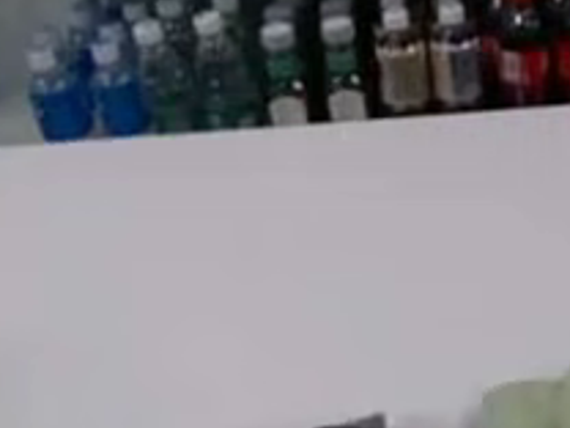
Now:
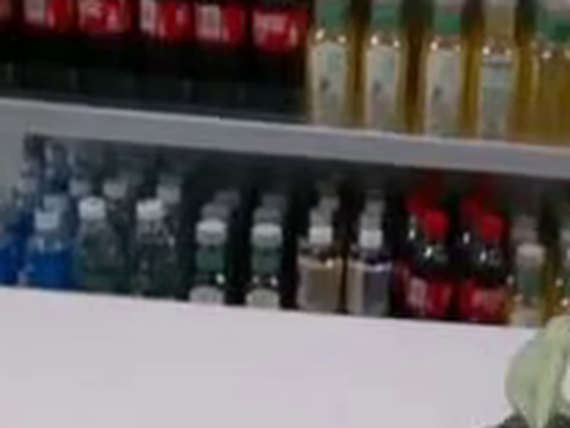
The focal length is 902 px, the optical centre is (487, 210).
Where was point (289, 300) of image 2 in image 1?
[374, 98]
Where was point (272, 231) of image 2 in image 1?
[343, 24]
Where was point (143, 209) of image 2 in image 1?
[201, 24]
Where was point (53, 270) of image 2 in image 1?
[124, 105]
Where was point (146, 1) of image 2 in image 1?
out of view
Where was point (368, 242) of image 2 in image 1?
[449, 19]
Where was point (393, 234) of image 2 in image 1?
[475, 6]
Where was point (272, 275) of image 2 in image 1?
[352, 73]
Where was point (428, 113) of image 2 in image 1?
out of view
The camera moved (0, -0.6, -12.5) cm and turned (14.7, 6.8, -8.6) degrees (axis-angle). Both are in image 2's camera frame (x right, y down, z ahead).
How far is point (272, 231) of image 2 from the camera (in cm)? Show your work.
Same point in image 1: (343, 24)
Lens distortion: small
With the camera's turn undone = (343, 24) rotated by (-14.7, -6.8, 8.6) degrees = (247, 228)
Parallax in x = 247 − 272 = -25 px
Pixels from centre = 247 − 487 = -240 px
Depth = (focal length × move right − pixels from centre × move ahead) / parallax = (902 × 0 − (-240) × (-12.5)) / (-25) = (0 − 3000) / (-25) = -3000 / (-25) = 120.0 cm
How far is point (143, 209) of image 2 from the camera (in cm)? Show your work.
Same point in image 1: (201, 24)
Lens distortion: small
With the camera's turn undone = (201, 24) rotated by (-14.7, -6.8, 8.6) degrees = (102, 205)
Parallax in x = 102 − 143 = -41 px
Pixels from centre = 102 − 487 = -385 px
Depth = (focal length × move right − pixels from centre × move ahead) / parallax = (902 × 0 − (-385) × (-12.5)) / (-41) = (0 − 4812.5) / (-41) = -4812.5 / (-41) = 117.4 cm
